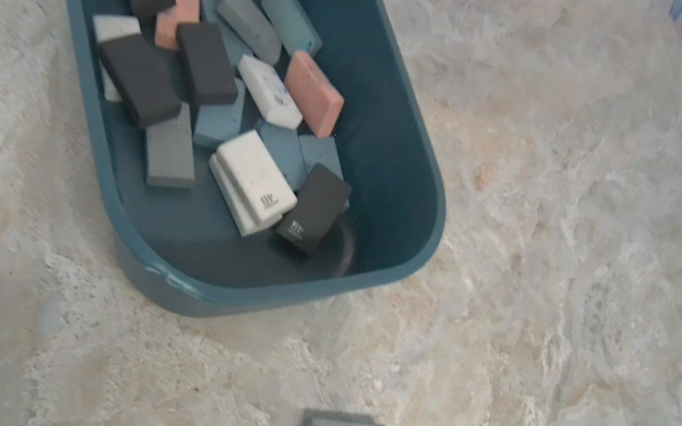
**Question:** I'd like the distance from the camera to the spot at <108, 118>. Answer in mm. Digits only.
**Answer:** 236

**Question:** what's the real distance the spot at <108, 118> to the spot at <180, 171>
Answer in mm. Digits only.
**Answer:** 47

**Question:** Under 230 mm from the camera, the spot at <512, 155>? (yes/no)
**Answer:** No.

